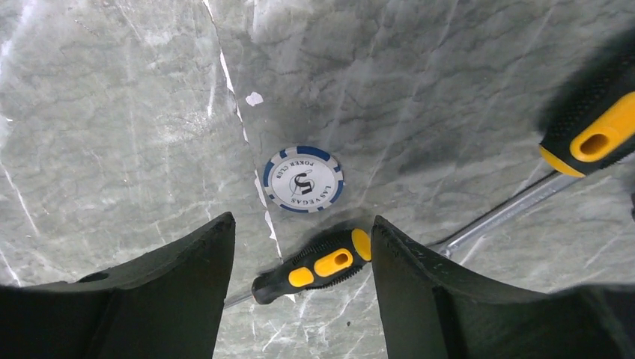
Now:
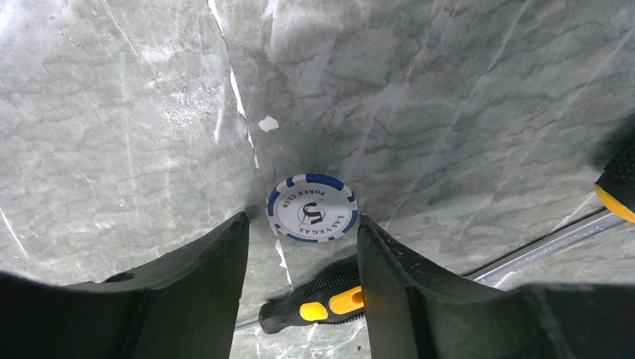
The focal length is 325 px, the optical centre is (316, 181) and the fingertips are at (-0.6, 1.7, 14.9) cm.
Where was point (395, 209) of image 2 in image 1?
[370, 177]
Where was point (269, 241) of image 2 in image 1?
[259, 213]
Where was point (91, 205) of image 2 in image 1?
[98, 181]
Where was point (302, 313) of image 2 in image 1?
[291, 280]
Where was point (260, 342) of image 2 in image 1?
[255, 320]
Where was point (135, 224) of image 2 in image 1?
[137, 198]
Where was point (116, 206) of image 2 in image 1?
[121, 181]
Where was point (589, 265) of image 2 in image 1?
[551, 230]
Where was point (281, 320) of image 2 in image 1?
[273, 289]
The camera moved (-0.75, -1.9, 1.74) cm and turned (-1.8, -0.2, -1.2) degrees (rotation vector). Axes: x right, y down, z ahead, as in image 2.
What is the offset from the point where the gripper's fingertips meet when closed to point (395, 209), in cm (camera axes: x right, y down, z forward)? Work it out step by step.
Same point in image 1: (370, 177)
Lens distortion: small
With the camera's turn undone = (370, 177) rotated by (1.8, 0.2, 1.2) degrees = (371, 168)
Parallax in y = 168 - 209 = -41 px
Pixels from centre = 168 - 181 = -13 px
Depth = (focal length * move down - pixels from centre * move ahead) / parallax = (325 * (-1.9) - (-13) * 1.74) / (-41) = (-617.5 - (-22.62)) / (-41) = -594.88 / (-41) = 14.5 cm
Right of the camera = (x - centre x) * depth / focal length = (395 - 316) * 14.5 / 325 = 3.5 cm
Down from the camera = (y - centre y) * depth / focal length = (209 - 181) * 14.5 / 325 = 1.2 cm
From the fingertips = (right, down, depth) - fingertips = (3.5, 1.2, 14.5) - (-0.6, 1.7, 14.9) = (4.1, -0.5, -0.4) cm
Would closing now pinch that exact spot? maybe
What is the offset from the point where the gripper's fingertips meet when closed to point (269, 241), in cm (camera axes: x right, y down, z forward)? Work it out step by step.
Same point in image 1: (259, 213)
Lens distortion: small
With the camera's turn undone = (259, 213) rotated by (1.8, 0.2, 1.2) degrees = (260, 202)
Parallax in y = 202 - 241 = -39 px
Pixels from centre = 202 - 181 = 21 px
Depth = (focal length * move down - pixels from centre * move ahead) / parallax = (325 * (-1.9) - 21 * 1.74) / (-39) = (-617.5 - 36.54) / (-39) = -654.04 / (-39) = 16.8 cm
Right of the camera = (x - centre x) * depth / focal length = (269 - 316) * 16.8 / 325 = -2.4 cm
Down from the camera = (y - centre y) * depth / focal length = (241 - 181) * 16.8 / 325 = 3.1 cm
From the fingertips = (right, down, depth) - fingertips = (-2.4, 3.1, 16.8) - (-0.6, 1.7, 14.9) = (-1.8, 1.4, 1.9) cm
Would closing now pinch that exact spot? no
